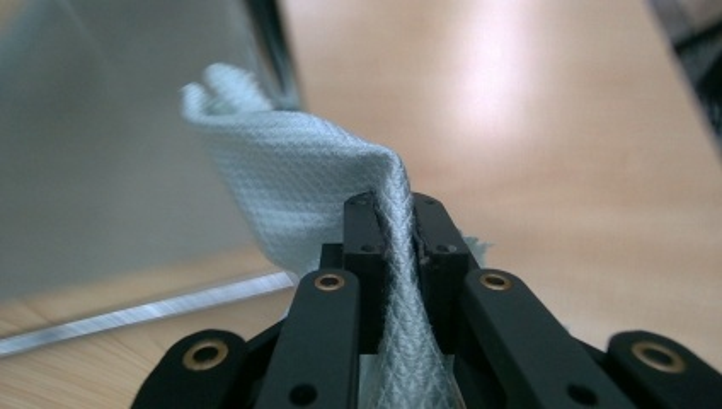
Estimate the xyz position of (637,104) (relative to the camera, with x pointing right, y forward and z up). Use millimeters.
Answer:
(189, 250, 68)

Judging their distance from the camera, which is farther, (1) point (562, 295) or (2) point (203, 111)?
(1) point (562, 295)

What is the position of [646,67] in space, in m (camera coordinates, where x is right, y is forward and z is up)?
(0.214, 0.275, 0.102)

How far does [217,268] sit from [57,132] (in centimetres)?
19.0

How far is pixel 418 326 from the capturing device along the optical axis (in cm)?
7.7

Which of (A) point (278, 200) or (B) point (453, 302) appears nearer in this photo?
(B) point (453, 302)

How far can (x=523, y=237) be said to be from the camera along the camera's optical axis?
0.629 feet

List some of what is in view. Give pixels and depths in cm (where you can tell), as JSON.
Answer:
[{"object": "dark post", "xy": [273, 43]}, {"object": "cloth", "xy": [290, 179], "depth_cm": 12.3}]

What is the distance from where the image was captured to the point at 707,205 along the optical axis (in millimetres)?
198

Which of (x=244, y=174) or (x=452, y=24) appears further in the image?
(x=452, y=24)

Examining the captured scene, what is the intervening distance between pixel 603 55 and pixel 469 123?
0.138m

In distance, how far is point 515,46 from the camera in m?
0.300

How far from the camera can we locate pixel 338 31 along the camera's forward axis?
1.090ft

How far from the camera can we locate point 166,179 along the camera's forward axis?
23.3 cm

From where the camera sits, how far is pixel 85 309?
0.182m

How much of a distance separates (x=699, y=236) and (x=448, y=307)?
0.189 metres

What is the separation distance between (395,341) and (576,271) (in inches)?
5.59

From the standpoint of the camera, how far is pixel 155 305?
0.593 feet
